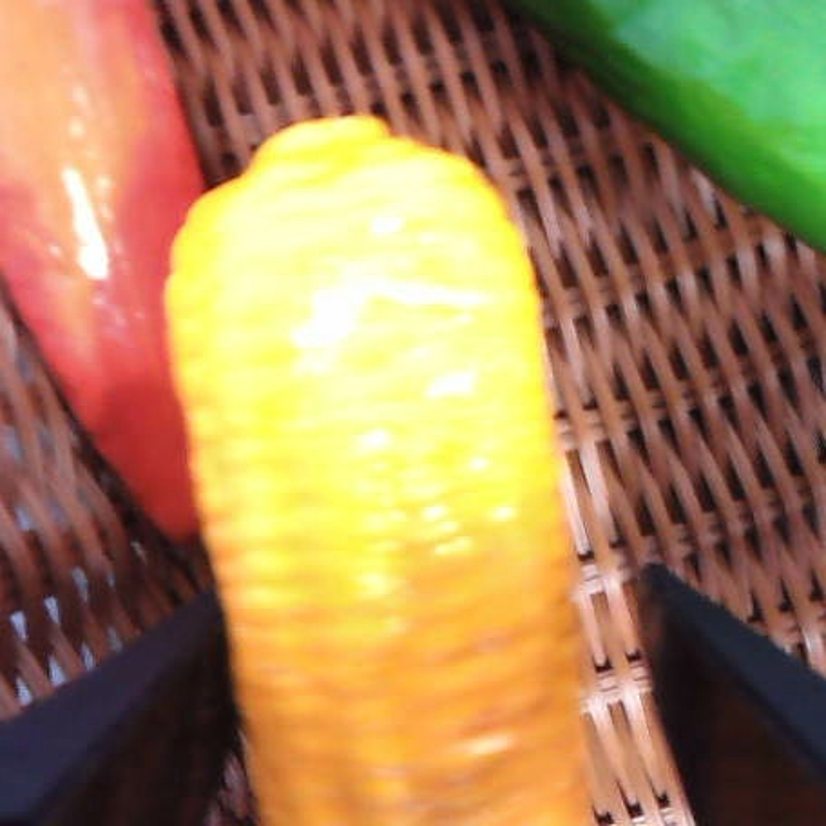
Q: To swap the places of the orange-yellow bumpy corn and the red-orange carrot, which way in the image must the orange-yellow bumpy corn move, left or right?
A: left
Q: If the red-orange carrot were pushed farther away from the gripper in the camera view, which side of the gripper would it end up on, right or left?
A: left
